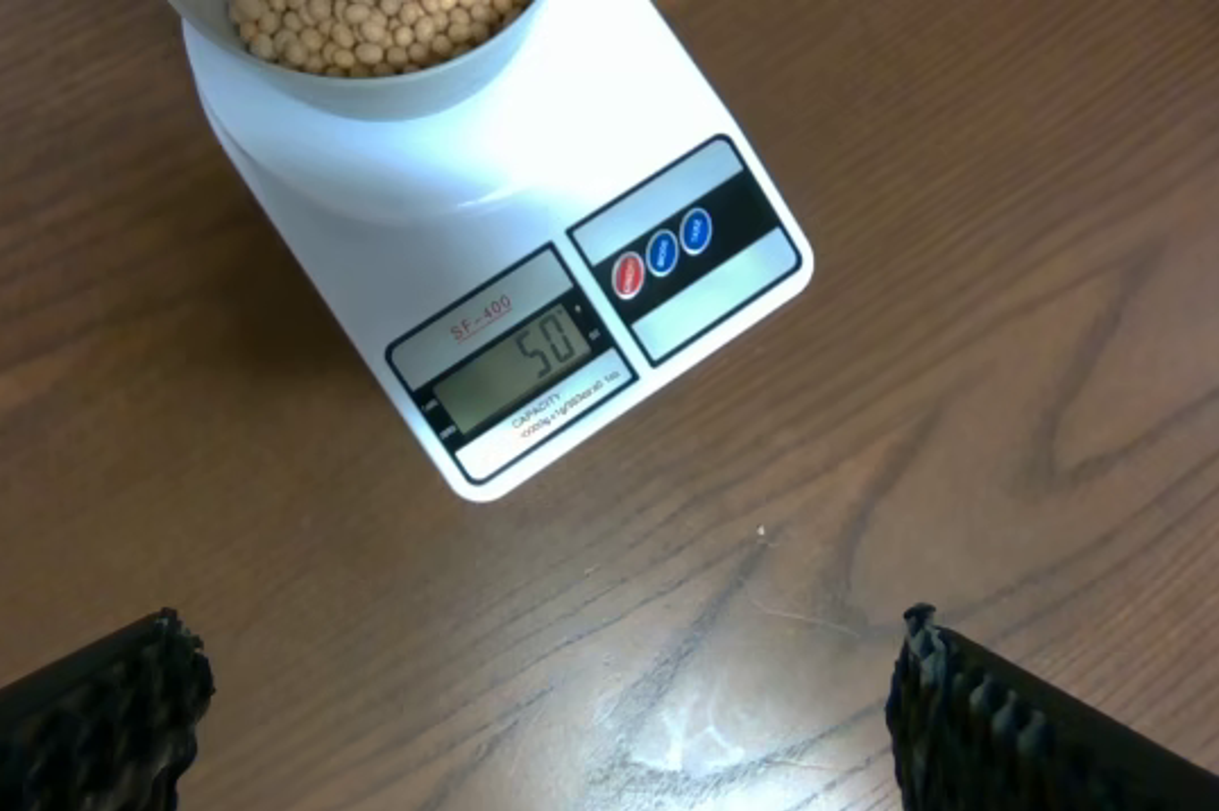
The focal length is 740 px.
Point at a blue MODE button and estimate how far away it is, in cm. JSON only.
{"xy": [696, 227], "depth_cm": 25.5}
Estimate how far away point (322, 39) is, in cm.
21.8
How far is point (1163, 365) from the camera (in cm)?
28.4
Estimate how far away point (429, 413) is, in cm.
24.2
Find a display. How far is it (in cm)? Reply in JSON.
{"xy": [544, 347], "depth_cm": 24.8}
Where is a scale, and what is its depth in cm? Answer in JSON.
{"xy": [544, 238], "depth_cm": 24.8}
